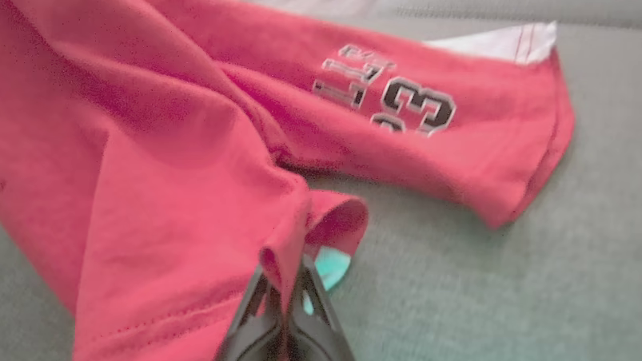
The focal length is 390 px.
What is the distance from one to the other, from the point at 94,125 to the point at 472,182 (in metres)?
0.140

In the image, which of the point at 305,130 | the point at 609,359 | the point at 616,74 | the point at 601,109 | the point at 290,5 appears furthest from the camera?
the point at 290,5

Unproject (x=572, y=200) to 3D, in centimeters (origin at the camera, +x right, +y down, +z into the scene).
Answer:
(9.2, 0.8, 15.4)

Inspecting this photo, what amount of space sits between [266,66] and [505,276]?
14.5cm

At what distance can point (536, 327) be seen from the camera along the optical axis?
0.116 metres

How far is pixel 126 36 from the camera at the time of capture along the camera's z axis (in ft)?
0.499

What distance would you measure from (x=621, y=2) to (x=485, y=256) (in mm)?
469

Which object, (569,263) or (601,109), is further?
(601,109)

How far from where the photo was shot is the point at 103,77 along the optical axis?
0.151 m

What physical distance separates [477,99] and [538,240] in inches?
2.93

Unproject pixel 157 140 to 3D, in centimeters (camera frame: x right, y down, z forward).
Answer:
(-6.5, -1.6, 15.5)

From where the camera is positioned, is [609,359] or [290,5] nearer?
[609,359]

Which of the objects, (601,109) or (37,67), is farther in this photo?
(601,109)

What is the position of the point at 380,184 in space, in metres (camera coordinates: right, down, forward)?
(0.024, 0.002, 0.169)

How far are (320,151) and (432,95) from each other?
0.057 meters

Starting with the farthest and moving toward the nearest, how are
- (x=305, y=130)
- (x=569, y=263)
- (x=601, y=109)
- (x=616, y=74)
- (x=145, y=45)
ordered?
(x=616, y=74) > (x=601, y=109) > (x=305, y=130) > (x=145, y=45) > (x=569, y=263)

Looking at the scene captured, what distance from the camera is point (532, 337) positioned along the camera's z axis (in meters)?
0.114

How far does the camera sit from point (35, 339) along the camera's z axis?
5.05 inches

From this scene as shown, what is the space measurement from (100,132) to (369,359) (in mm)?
126

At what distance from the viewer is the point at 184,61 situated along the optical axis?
0.535ft

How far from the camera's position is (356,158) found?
0.563ft

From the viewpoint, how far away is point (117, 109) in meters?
0.156

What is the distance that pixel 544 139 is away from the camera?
166 millimetres
